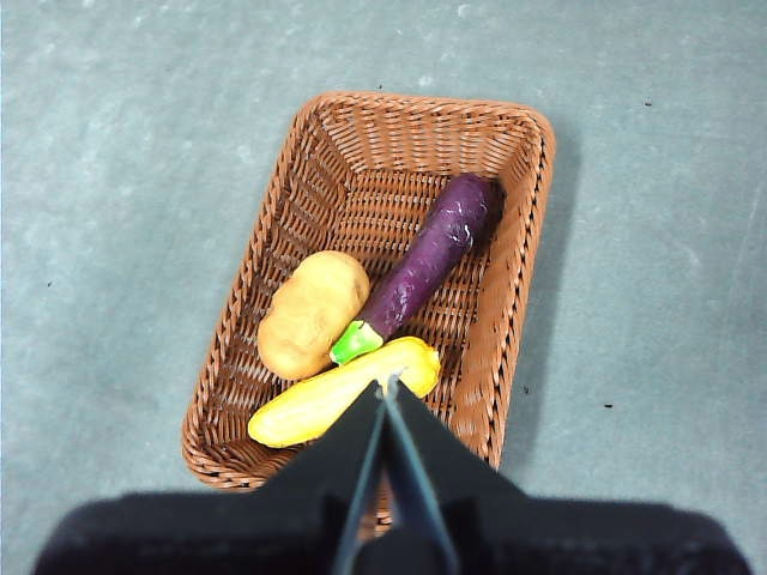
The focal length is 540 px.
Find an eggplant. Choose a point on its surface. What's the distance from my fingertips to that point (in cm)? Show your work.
Where the fingertips would meet: pixel (392, 390), depth: about 13.4 cm
Eggplant: pixel (430, 262), depth: about 35.4 cm
Forward = object depth - fingertip depth = 35.4 - 13.4 = 22.0 cm
Right of the fingertips: about 2.5 cm
Down from the fingertips: about -4.1 cm
Distance = sqrt(forward^2 + right^2 + down^2) = sqrt(22.0^2 + 2.5^2 + (-4.1)^2) = 22.5 cm
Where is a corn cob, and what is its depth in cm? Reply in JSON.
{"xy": [325, 403], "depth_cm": 34.0}
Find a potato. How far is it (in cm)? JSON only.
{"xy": [313, 313], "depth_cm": 34.0}
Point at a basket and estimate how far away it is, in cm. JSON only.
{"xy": [360, 181], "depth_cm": 44.4}
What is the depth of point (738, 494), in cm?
32.8
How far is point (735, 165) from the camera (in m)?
0.40
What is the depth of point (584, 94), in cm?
44.4
